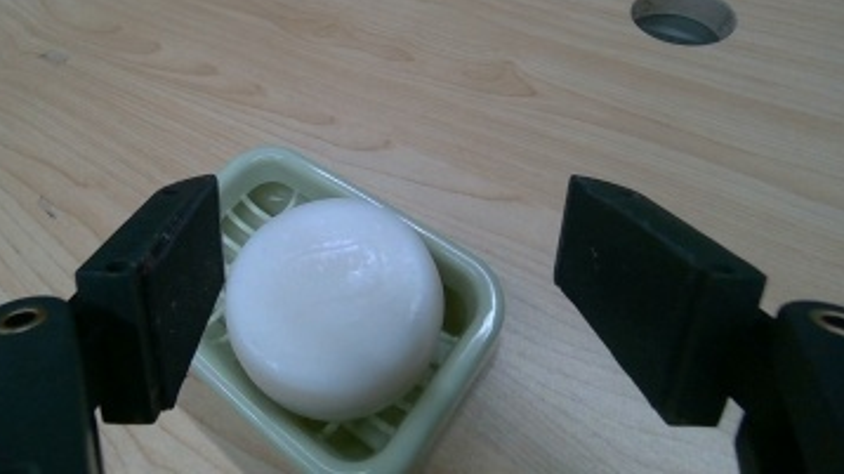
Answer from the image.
Is a gripper opening of 5 in wide enough to fit around the round white soap bar @ (333, 281)?

yes

What camera-frame translation would place the round white soap bar @ (333, 281) exactly where the soap dish @ (269, 180) is (left/right, up/down, forward/back)?

1.1 in to the left, 1.2 in up, 2.6 in forward

